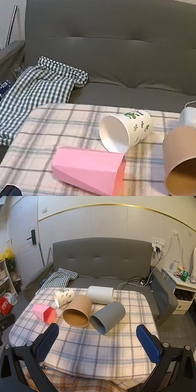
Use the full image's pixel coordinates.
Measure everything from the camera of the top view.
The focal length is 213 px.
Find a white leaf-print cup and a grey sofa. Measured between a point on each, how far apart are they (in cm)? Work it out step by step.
White leaf-print cup: pixel (127, 129), depth ≈ 33.2 cm
Grey sofa: pixel (133, 50), depth ≈ 93.8 cm
Offset in the image plane ≈ 37.1 cm
Depth offset = 93.8 - 33.2 = 60.6 cm
Total distance = sqrt(offset in the image plane^2 + depth offset^2) = sqrt(37.1^2 + 60.6^2) = 71.1 cm
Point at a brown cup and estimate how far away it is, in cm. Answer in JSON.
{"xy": [189, 167], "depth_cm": 34.0}
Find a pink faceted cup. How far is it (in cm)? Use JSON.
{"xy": [89, 173], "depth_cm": 27.1}
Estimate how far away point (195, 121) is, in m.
0.363
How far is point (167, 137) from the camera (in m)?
0.334
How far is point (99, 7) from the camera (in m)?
0.865
